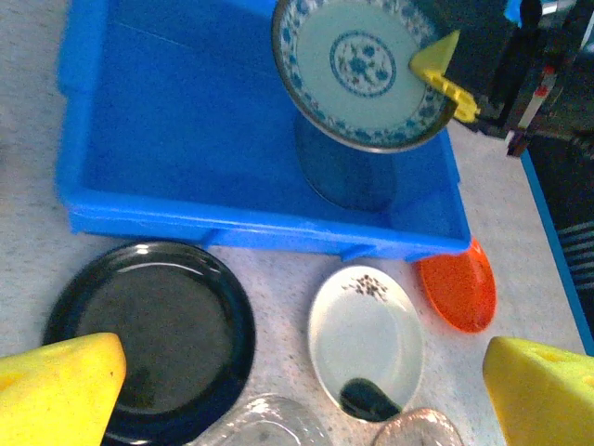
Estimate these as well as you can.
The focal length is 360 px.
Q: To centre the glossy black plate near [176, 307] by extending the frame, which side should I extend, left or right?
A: left
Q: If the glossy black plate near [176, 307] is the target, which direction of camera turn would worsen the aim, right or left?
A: right
